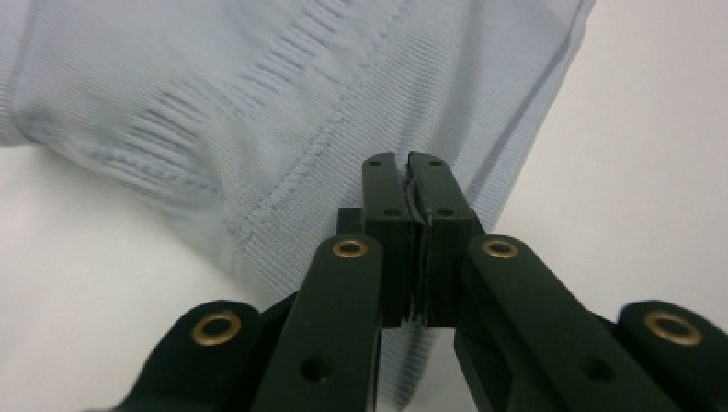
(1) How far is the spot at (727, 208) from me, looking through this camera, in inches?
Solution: 4.9
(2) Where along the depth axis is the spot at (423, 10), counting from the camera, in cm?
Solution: 14.5
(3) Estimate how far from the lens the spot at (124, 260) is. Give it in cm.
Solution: 12.9
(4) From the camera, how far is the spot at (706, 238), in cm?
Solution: 12.1
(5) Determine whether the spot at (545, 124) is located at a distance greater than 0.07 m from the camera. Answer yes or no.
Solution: Yes
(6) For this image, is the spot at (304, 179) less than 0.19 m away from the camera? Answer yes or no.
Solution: Yes
